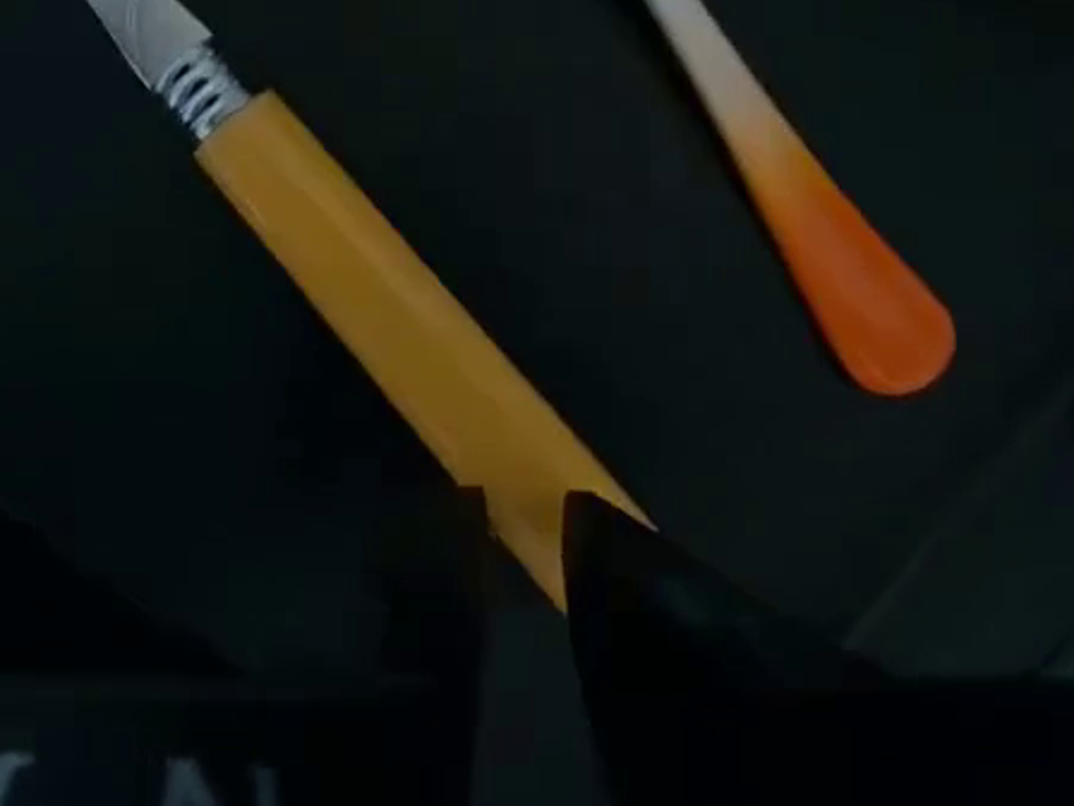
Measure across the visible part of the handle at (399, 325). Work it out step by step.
Actual size ≈ 6.6 cm
Edge pixels: (226, 123), (562, 515)
Size in the image = √((562 − 226)² + (515 − 123)²) = 516 px
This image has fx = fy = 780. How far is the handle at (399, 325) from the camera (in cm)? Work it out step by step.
Depth = focal length × actual size ÷ size in the image = 780 × 6.6 ÷ 516 = 10.0 cm
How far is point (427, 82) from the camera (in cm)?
10.5
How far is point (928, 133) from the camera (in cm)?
11.7
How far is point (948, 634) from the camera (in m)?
0.12
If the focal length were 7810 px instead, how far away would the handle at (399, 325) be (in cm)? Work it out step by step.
Depth = focal length × actual size ÷ size in the image = 7810 × 6.6 ÷ 516 = 99.9 cm
